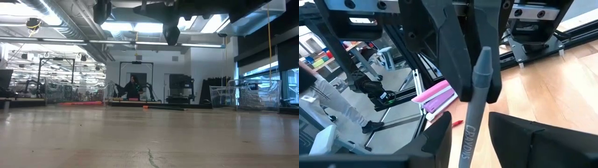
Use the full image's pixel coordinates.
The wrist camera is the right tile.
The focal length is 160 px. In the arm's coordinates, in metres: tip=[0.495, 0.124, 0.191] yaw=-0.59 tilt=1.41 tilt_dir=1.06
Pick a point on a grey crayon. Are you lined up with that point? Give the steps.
Grey crayon: at (474, 100)
Where the gripper would land if lowered vertically: (474, 116)
Error right in the image ≈ 0.010 m
Error up in the image ≈ -0.026 m, ignoring height (the point only appears above the landing spot because of the viewpoint)
Image right, in the arm's axes = (cos(yaw), sin(yaw)) = (cos(-0.59), sin(-0.59)) = (0.831, -0.556)
Image up, in the arm's axes = (-sin(yaw), cos(yaw)) = (0.556, 0.831)
Move = error right * image right + error up * image up = 0.010 * (0.831, -0.556) + (-0.026) * (0.556, 0.831) = (-0.006, -0.027) m
New position = tip + move = (0.495, 0.124) + (-0.006, -0.027) = (0.489, 0.097) m
Length of the move = sqrt((-0.006)^2 + (-0.027)^2) = 0.028 m
Lined up (within 0.02 m)? 0.028 >= 0.02, so no
